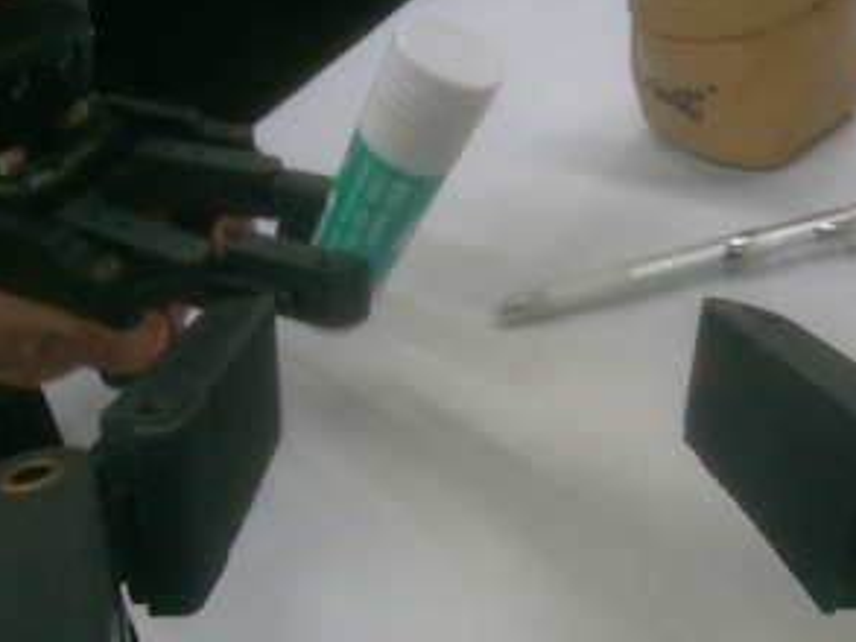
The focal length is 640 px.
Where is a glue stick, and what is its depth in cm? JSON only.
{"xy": [442, 71], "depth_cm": 13.0}
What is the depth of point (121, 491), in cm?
6.6
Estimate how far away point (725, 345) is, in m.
0.089
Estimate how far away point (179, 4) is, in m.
0.810
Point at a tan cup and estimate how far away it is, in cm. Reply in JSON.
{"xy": [752, 56], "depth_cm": 21.3}
